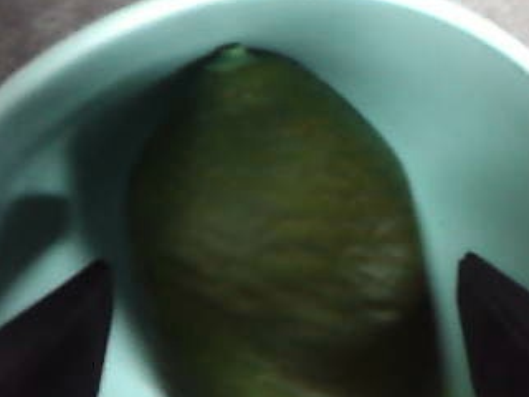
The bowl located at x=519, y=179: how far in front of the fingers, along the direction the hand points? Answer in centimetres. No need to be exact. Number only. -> 2
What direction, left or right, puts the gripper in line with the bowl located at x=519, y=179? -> right
